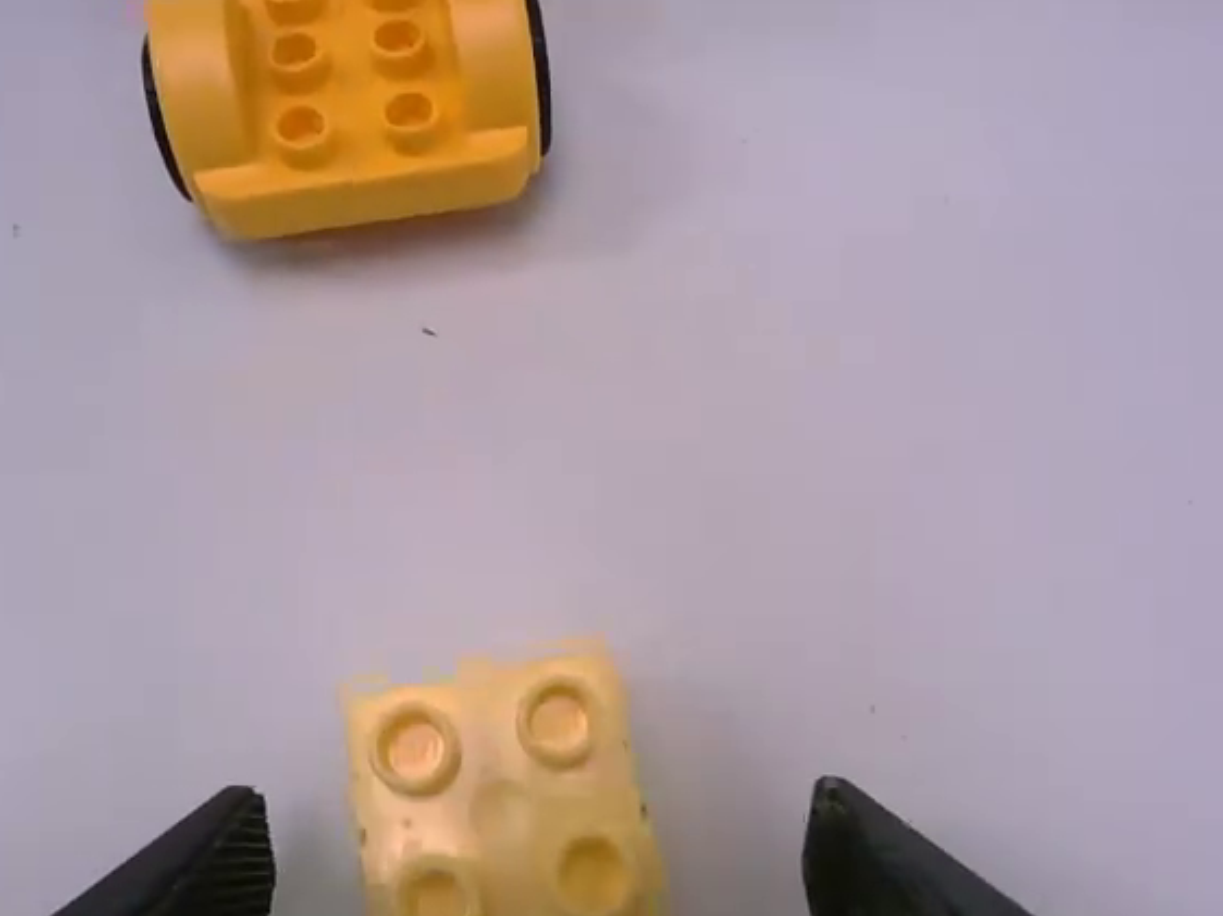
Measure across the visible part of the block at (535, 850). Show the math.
Real span ≈ 3.1 cm
Edges: (361, 871), (653, 837)
Apparent span = √((653 - 361)² + (871 - 837)²) = 294 px
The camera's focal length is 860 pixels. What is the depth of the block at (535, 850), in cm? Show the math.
Depth = focal length × real span / apparent span = 860 × 3.1 / 294 = 9.1 cm
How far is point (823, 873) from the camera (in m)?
0.089
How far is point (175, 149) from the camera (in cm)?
12.8
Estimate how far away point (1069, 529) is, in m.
0.127
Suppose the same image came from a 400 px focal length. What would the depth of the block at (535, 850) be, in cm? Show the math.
Depth = focal length × real span / apparent span = 400 × 3.1 / 294 = 4.2 cm
